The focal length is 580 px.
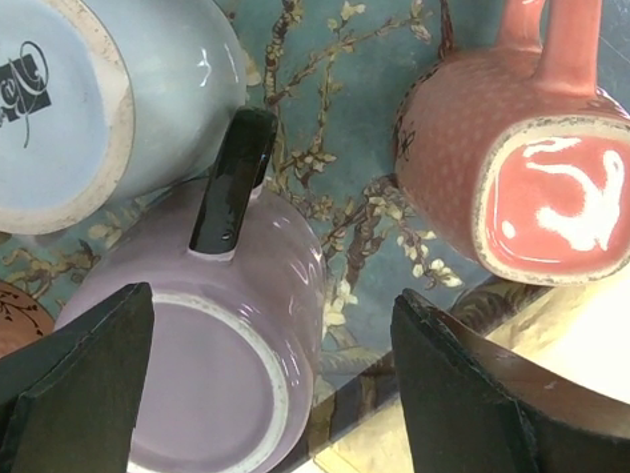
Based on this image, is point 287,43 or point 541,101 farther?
point 287,43

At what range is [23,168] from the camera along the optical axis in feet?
0.470

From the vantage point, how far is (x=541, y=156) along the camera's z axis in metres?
0.140

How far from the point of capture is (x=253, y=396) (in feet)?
0.554

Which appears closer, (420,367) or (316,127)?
(420,367)

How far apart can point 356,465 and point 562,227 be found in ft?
0.548

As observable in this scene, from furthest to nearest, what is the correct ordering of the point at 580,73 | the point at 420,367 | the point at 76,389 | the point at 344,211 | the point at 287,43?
the point at 344,211 → the point at 287,43 → the point at 580,73 → the point at 420,367 → the point at 76,389

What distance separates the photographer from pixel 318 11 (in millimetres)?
212

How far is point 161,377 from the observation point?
0.166 m

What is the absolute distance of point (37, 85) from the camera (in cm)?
14.0

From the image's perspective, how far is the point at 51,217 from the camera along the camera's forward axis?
5.57 inches

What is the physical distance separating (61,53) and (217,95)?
2.35 inches

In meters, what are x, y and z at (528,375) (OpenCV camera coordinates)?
(0.033, 0.022, 0.094)

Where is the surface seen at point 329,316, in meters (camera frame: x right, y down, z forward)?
(0.006, 0.035, 0.256)

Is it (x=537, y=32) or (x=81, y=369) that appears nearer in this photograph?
(x=81, y=369)

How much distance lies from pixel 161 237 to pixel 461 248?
8.7 cm

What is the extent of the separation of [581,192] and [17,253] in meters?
0.229

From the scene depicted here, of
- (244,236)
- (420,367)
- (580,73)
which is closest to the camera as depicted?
(420,367)

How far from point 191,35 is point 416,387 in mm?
121

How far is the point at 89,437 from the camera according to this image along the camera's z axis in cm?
9.9

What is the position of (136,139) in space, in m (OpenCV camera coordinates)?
(-0.043, -0.024, 0.137)

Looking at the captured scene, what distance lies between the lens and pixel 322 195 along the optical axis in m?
0.236

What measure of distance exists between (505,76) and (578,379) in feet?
0.446
